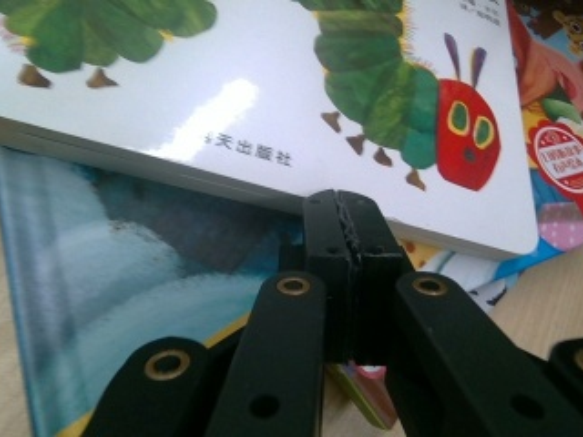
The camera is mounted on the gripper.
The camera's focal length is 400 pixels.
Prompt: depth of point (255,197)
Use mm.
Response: approximately 106mm

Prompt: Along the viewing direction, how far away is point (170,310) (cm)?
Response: approximately 9.6cm

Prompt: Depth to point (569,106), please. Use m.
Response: approximately 0.173m

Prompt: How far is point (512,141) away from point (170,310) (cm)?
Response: approximately 12.1cm

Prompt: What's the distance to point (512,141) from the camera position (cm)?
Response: approximately 13.2cm

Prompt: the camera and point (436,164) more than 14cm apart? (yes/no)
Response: no

